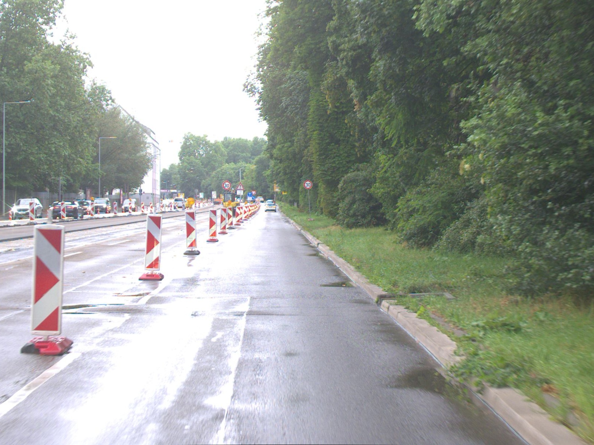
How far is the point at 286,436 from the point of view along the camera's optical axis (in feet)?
28.0

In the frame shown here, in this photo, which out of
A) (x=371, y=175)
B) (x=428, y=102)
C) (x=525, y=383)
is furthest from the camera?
(x=371, y=175)

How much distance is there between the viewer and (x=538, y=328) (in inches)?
511

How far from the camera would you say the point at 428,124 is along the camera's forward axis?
3136cm

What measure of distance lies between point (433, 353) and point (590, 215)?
3230 mm

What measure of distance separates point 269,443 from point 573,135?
7.19m

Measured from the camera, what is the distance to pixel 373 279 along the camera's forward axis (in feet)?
76.4

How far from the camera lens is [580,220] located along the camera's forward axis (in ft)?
56.4

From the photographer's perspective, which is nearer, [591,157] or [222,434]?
[222,434]

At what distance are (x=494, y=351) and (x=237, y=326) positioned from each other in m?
4.74

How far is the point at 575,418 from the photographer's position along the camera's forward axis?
788 cm

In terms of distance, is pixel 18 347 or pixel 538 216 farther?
pixel 538 216

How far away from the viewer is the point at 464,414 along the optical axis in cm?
960

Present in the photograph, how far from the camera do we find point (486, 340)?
12.9 m

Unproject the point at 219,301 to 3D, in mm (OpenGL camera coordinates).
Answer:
(-1195, -1199, -19495)

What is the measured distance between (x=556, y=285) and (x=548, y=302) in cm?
25

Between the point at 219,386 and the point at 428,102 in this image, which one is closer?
the point at 219,386

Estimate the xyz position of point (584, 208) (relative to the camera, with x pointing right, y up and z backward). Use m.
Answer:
(3.97, 0.20, -17.60)

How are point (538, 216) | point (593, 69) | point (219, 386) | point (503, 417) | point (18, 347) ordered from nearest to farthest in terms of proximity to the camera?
1. point (503, 417)
2. point (219, 386)
3. point (18, 347)
4. point (593, 69)
5. point (538, 216)

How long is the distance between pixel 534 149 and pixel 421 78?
16971 mm

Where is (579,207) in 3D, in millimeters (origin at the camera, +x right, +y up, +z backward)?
(3811, 199, -17209)

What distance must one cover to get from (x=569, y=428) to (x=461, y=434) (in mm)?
869

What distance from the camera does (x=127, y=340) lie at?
13763 millimetres
